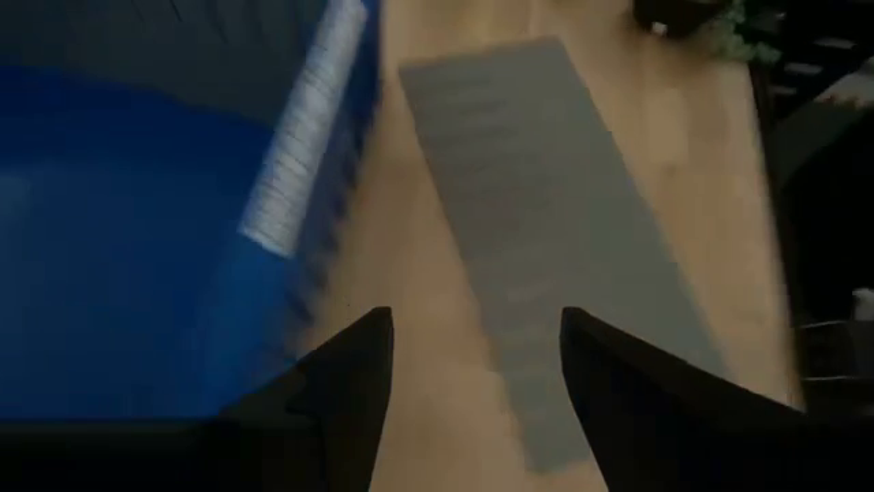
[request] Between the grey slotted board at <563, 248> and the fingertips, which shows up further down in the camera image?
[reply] The fingertips
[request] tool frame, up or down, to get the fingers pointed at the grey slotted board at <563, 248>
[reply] Down
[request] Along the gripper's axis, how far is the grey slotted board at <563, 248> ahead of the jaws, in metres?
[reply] 0.29 metres
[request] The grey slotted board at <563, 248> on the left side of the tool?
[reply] No
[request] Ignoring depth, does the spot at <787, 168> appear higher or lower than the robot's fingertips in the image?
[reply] Higher
